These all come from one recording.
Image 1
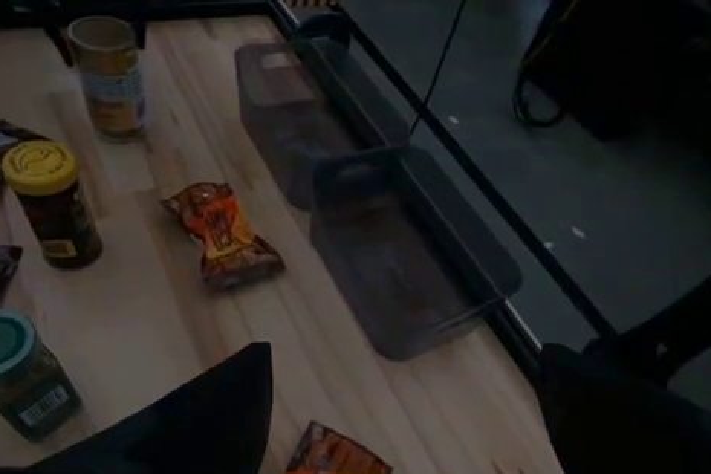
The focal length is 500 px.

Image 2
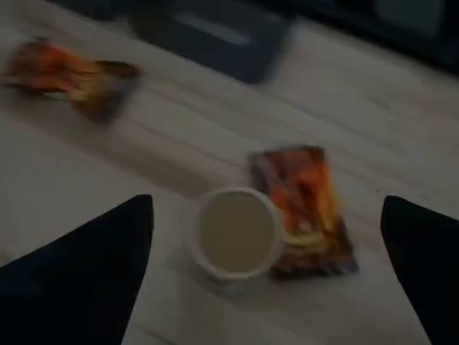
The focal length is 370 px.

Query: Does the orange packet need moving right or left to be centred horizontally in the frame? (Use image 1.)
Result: right
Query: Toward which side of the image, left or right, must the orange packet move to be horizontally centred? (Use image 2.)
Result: left
